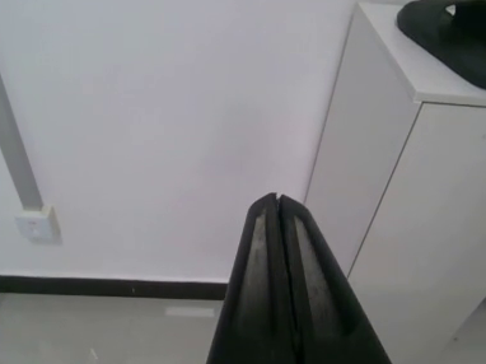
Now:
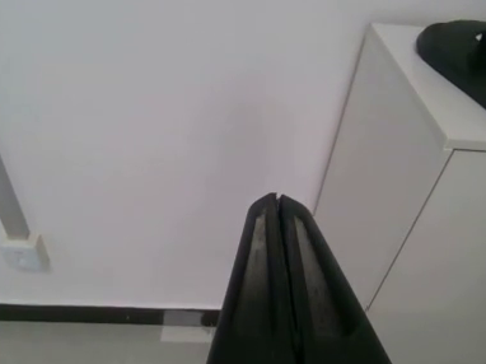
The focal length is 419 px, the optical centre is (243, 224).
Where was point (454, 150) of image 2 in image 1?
[423, 103]
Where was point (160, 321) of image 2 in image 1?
[165, 294]
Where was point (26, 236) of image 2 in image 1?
[39, 207]
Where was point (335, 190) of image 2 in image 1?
[327, 159]
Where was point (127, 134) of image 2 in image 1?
[136, 108]
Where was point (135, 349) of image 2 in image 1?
[141, 319]
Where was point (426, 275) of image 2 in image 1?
[406, 224]
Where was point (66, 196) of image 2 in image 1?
[78, 168]
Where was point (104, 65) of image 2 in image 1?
[116, 42]
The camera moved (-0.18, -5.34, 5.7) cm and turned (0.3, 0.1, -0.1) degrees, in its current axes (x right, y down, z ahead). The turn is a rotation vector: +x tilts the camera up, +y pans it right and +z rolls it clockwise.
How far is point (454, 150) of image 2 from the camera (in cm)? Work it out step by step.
Same point in image 1: (423, 103)
Lens distortion: small
Without the rotation = (423, 103) rotated by (-0.3, -0.1, 0.1) degrees = (422, 106)
Disparity in y = 106 - 150 = -44 px
Pixels from centre = 106 - 224 = -118 px
Depth = (focal length · move down - pixels from centre · move ahead) / disparity = (419 · (-5.34) - (-118) · 5.7) / (-44) = (-2237.46 - (-672.6)) / (-44) = -1564.86 / (-44) = 35.6 cm
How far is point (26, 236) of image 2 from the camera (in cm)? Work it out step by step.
Same point in image 1: (39, 207)
Lens distortion: small
Without the rotation = (39, 207) rotated by (-0.3, -0.1, 0.1) degrees = (38, 209)
Disparity in y = 209 - 236 = -27 px
Pixels from centre = 209 - 224 = -15 px
Depth = (focal length · move down - pixels from centre · move ahead) / disparity = (419 · (-5.34) - (-15) · 5.7) / (-27) = (-2237.46 - (-85.5)) / (-27) = -2151.96 / (-27) = 79.7 cm
